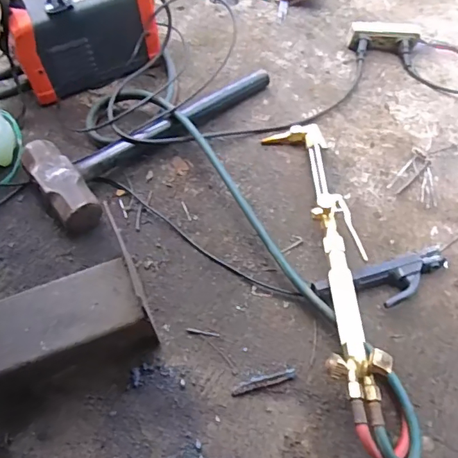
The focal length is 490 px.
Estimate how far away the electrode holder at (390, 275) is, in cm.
66.9
